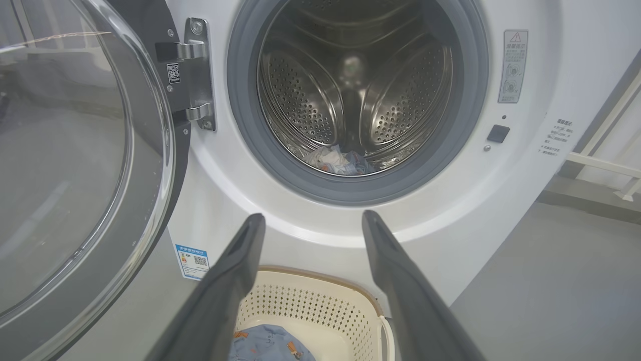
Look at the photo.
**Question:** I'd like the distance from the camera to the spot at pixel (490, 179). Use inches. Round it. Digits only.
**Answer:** 13

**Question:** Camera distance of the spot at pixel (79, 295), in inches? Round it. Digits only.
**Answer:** 6

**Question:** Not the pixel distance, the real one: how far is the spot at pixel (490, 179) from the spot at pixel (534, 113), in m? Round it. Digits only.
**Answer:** 0.10

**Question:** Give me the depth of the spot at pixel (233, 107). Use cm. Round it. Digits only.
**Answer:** 32

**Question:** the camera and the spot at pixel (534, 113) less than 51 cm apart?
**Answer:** Yes

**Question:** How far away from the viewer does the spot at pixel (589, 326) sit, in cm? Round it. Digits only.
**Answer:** 58

